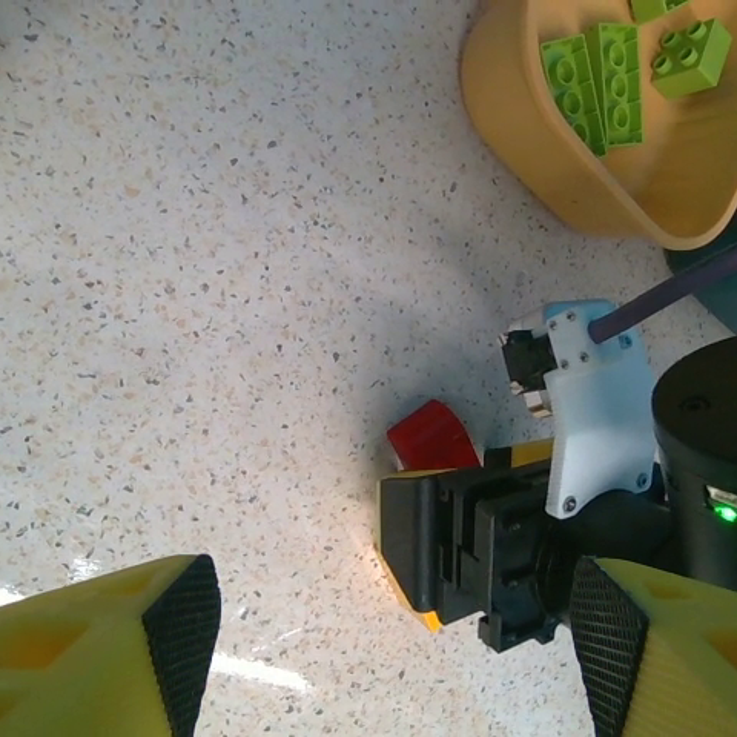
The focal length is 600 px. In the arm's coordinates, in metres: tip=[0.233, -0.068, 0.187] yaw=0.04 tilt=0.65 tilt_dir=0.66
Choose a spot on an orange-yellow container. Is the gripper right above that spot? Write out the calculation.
Orange-yellow container: at (671, 191)
Going straight down, the gripper lands at: (171, 411)
Gap right in the picture ≈ 0.280 m
Gap up in the picture ≈ 0.108 m
Picture right, in the arm's axes = (cos(yaw), sin(yaw)) = (cos(0.04), sin(0.04)) = (0.999, 0.040)
Picture up, in the arm's axes = (-sin(yaw), cos(yaw)) = (-0.040, 0.999)
Move = gap right × picture right + gap up × picture up = 0.280 × (0.999, 0.040) + 0.108 × (-0.040, 0.999) = (0.275, 0.119) m
New position = tip + move = (0.233, -0.068) + (0.275, 0.119) = (0.508, 0.051) m
Distance to move = √(0.275² + 0.119²) = 0.300 m
Lined up (within 0.02 m)? 0.300 ≥ 0.02, so no
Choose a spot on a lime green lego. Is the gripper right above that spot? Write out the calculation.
Lime green lego: at (688, 65)
Going straight down, the gripper lands at: (171, 411)
Gap right in the picture ≈ 0.282 m
Gap up in the picture ≈ 0.178 m
Picture right, in the arm's axes = (cos(yaw), sin(yaw)) = (cos(0.04), sin(0.04)) = (0.999, 0.040)
Picture up, in the arm's axes = (-sin(yaw), cos(yaw)) = (-0.040, 0.999)
Move = gap right × picture right + gap up × picture up = 0.282 × (0.999, 0.040) + 0.178 × (-0.040, 0.999) = (0.275, 0.189) m
New position = tip + move = (0.233, -0.068) + (0.275, 0.189) = (0.508, 0.121) m
Distance to move = √(0.275² + 0.189²) = 0.334 m
Lined up (within 0.02 m)? 0.334 ≥ 0.02, so no
